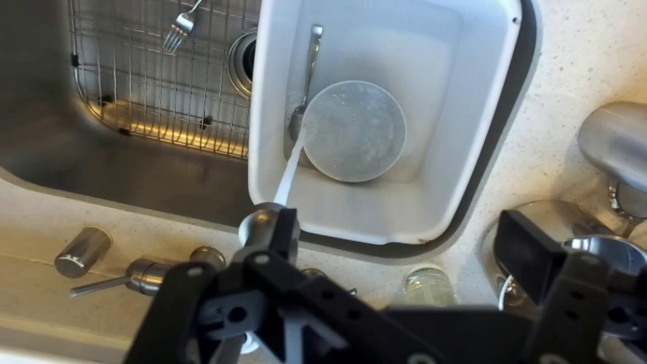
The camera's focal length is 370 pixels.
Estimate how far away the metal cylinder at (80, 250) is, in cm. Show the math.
Actual size ≈ 4.6 cm
Edge pixels: (71, 241), (94, 264)
Apparent size = √((94 - 71)² + (264 - 241)²) = 33 px
Depth = focal length × actual size / apparent size = 370 × 4.6 / 33 = 51.6 cm
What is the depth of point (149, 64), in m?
0.675
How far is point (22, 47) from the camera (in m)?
0.570
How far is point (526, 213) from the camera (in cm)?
46.7
